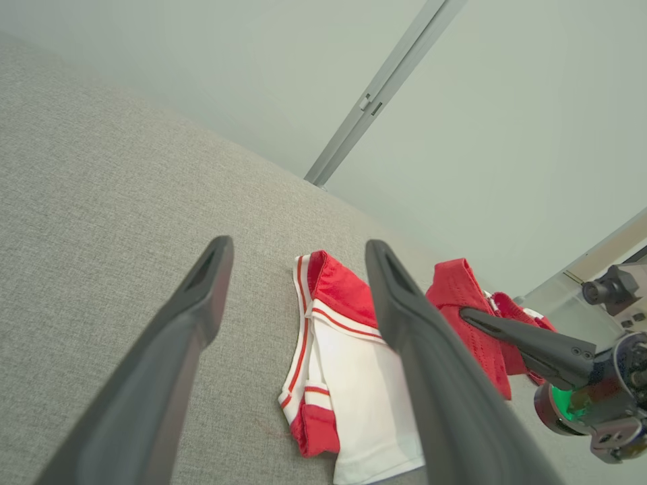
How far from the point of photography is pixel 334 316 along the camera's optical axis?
11.55 inches

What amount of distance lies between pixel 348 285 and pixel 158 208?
0.186 meters

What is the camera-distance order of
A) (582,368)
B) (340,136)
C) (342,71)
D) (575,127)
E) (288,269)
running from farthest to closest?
(575,127), (340,136), (342,71), (288,269), (582,368)

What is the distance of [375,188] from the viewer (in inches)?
36.48

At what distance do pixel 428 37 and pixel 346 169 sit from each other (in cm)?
33.8

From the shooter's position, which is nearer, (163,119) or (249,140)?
(163,119)

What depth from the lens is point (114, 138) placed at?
11.92 inches

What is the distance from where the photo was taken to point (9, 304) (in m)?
0.163

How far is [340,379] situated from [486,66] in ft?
2.629

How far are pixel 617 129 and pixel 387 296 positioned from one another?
45.99 inches

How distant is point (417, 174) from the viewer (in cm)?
91.6

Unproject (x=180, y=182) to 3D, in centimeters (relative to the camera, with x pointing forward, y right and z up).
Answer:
(31.4, -14.2, 6.0)

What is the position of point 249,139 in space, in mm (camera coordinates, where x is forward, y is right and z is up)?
(769, -175, 247)

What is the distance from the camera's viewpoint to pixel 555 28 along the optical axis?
740 mm

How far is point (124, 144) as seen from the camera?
0.305 meters

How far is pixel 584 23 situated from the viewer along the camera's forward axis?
0.742 metres

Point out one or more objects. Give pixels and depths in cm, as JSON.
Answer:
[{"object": "garment", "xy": [352, 349], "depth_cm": 28.7}]

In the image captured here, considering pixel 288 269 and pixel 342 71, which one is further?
pixel 342 71
